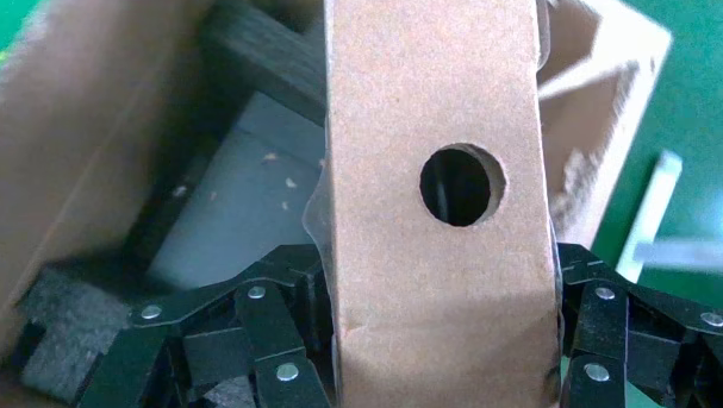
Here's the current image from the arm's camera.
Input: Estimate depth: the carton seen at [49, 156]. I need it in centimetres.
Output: 35.0 centimetres.
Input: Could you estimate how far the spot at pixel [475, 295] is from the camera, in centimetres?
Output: 11.5 centimetres.
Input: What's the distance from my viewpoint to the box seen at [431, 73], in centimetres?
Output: 11.7 centimetres.
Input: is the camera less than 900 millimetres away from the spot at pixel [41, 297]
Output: Yes.
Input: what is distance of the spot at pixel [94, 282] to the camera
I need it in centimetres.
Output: 42.6 centimetres.
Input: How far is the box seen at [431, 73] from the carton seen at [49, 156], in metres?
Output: 0.318 metres.
